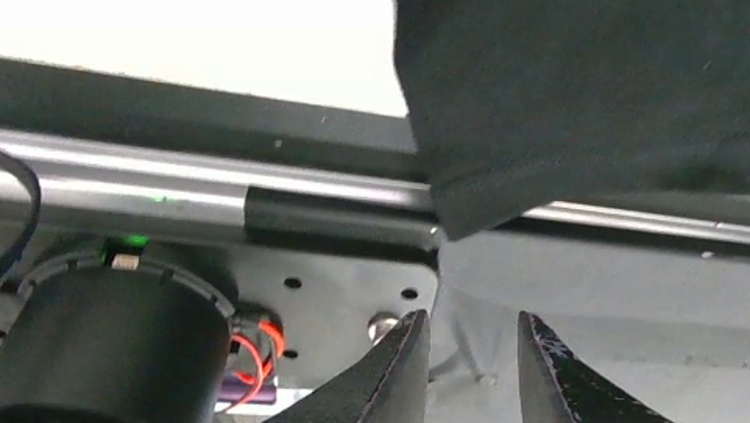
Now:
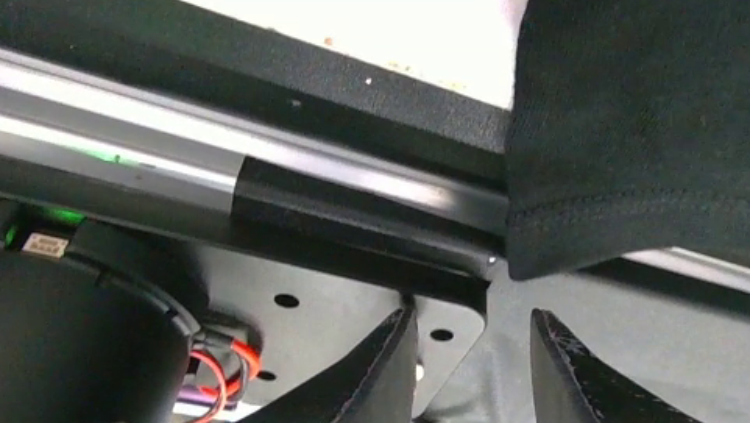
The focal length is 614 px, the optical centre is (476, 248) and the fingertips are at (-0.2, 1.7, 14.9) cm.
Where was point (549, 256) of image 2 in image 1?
[470, 220]
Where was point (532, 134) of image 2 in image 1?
[427, 131]
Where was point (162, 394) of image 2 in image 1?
[212, 371]
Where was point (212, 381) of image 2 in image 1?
[251, 364]
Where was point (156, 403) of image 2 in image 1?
[207, 379]
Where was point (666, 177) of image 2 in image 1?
[532, 145]
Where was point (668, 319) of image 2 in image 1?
[582, 259]
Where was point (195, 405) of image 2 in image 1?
[238, 385]
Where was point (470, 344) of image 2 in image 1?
[431, 299]
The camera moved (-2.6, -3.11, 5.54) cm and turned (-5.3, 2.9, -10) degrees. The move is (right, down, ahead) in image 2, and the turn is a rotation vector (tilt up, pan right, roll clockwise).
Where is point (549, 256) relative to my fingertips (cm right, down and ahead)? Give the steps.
In image 1: (470, 220)
Lens distortion: small
Corrected for the turn = (470, 220) rotated by (5.3, -2.9, 10) degrees = (449, 160)
Disparity in x = 449 − 549 = -100 px
Pixels from centre = 449 − 476 = -27 px
Depth = (focal length × move right − pixels from centre × move ahead) ÷ disparity = (614 × (-2.6) − (-27) × 5.54) ÷ (-100) = (-1596.4 − (-149.58)) ÷ (-100) = -1446.82 ÷ (-100) = 14.5 cm
Right of the camera = (x − centre x) × depth ÷ focal length = (549 − 476) × 14.5 ÷ 614 = 1.7 cm
Down from the camera = (y − centre y) × depth ÷ focal length = (256 − 248) × 14.5 ÷ 614 = 0.2 cm
From the fingertips = (right, down, depth) − fingertips = (1.7, 0.2, 14.5) − (-0.2, 1.7, 14.9) = (1.9, -1.5, -0.4) cm
Would closing now pinch that exact spot? maybe
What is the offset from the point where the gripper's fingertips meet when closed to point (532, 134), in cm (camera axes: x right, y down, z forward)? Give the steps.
In image 1: (427, 131)
Lens distortion: small
Corrected for the turn = (427, 131) rotated by (5.3, -2.9, 10) degrees = (421, 61)
Disparity in x = 421 − 532 = -111 px
Pixels from centre = 421 − 476 = -55 px
Depth = (focal length × move right − pixels from centre × move ahead) ÷ disparity = (614 × (-2.6) − (-55) × 5.54) ÷ (-111) = (-1596.4 − (-304.7)) ÷ (-111) = -1291.7 ÷ (-111) = 11.6 cm
Right of the camera = (x − centre x) × depth ÷ focal length = (532 − 476) × 11.6 ÷ 614 = 1.1 cm
Down from the camera = (y − centre y) × depth ÷ focal length = (134 − 248) × 11.6 ÷ 614 = -2.2 cm
From the fingertips = (right, down, depth) − fingertips = (1.1, -2.2, 11.6) − (-0.2, 1.7, 14.9) = (1.3, -3.9, -3.3) cm
Would closing now pinch that exact spot? no
